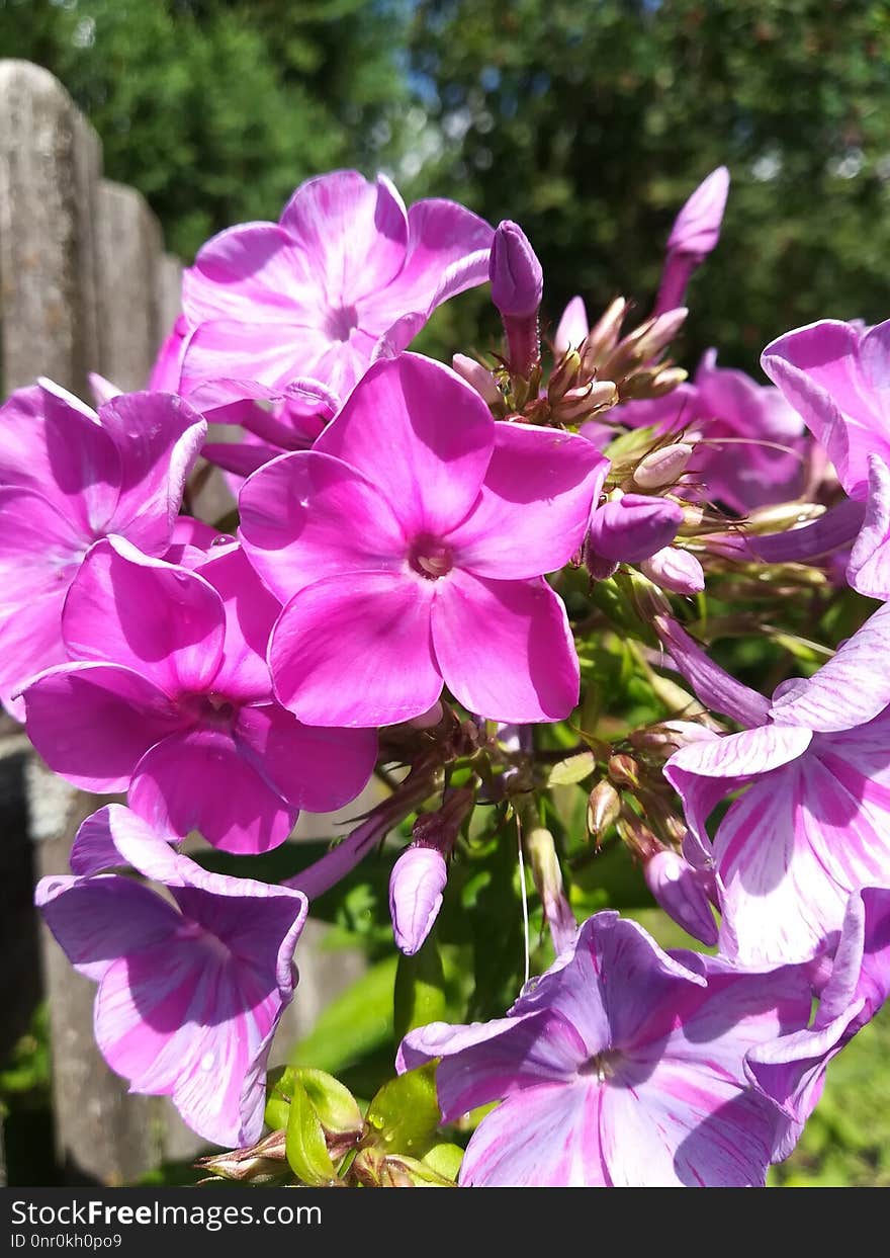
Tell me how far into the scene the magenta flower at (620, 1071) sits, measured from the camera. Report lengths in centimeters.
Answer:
11.2 cm
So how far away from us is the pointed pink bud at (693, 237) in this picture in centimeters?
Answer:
14.6 cm
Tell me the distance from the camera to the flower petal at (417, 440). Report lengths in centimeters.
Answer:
10.8 cm
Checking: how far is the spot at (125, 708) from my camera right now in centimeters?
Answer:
11.3 cm
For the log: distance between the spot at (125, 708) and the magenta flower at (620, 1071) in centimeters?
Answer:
5.2 cm
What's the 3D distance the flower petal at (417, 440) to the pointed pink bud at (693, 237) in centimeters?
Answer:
5.5 cm
